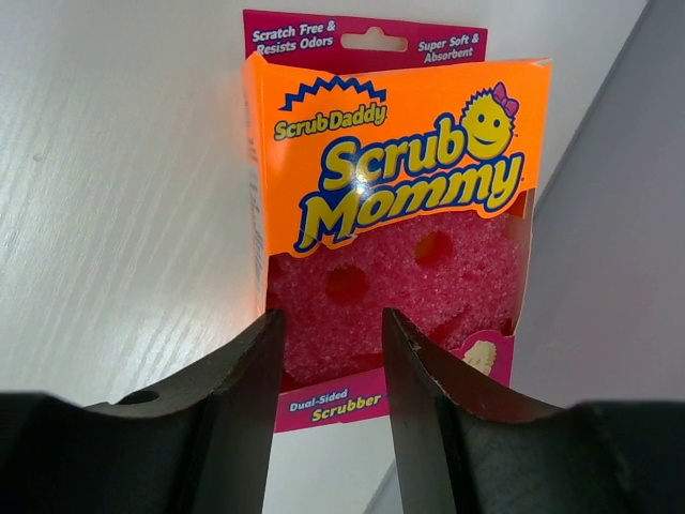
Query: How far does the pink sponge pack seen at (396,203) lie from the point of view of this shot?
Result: It's 13.9 cm away.
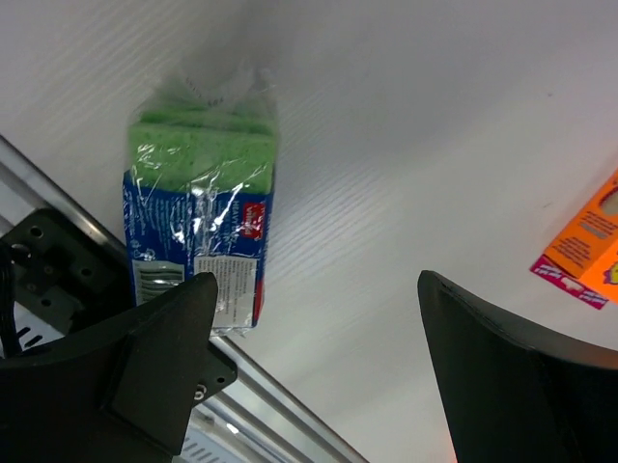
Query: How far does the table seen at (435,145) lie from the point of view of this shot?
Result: It's 26.0 cm away.
